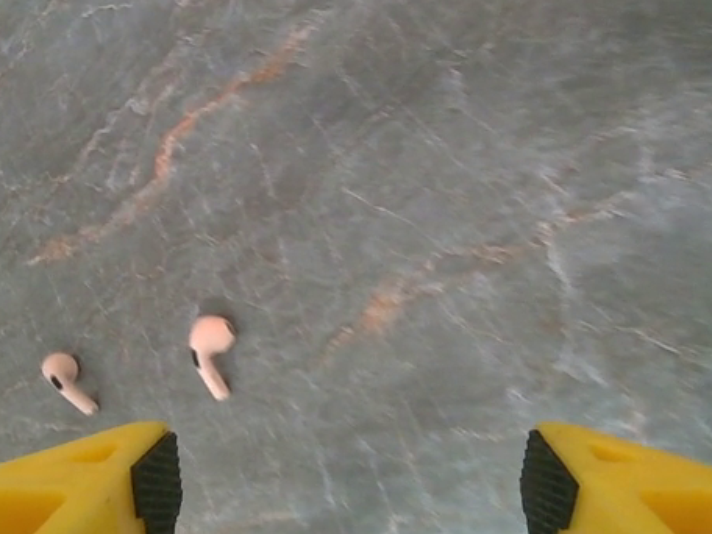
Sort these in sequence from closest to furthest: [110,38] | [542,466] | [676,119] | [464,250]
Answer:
1. [542,466]
2. [676,119]
3. [464,250]
4. [110,38]

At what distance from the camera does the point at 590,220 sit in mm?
182

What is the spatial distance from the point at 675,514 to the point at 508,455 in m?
0.129

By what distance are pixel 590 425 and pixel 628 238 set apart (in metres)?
0.057

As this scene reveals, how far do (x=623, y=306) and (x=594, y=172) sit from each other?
0.132 ft

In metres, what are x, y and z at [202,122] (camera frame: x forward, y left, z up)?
(0.242, 0.062, 0.058)

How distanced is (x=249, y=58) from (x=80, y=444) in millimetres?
180

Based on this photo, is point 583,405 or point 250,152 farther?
point 250,152

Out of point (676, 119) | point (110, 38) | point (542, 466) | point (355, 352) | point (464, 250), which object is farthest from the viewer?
point (110, 38)

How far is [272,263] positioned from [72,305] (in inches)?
4.43

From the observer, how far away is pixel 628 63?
6.82 inches

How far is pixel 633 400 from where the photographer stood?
181 millimetres

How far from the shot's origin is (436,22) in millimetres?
197

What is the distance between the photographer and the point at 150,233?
10.14 inches

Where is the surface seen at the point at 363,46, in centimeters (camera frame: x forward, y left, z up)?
(20.9, -0.2, 7.7)

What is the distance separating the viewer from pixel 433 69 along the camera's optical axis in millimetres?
199

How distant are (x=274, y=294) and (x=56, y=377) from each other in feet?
0.376

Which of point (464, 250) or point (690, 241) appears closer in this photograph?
point (690, 241)

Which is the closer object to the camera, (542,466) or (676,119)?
(542,466)

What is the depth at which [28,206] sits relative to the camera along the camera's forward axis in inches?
11.45

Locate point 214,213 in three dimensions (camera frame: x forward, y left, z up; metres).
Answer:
(0.242, 0.056, 0.022)

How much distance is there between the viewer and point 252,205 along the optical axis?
234mm

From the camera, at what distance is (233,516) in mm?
249
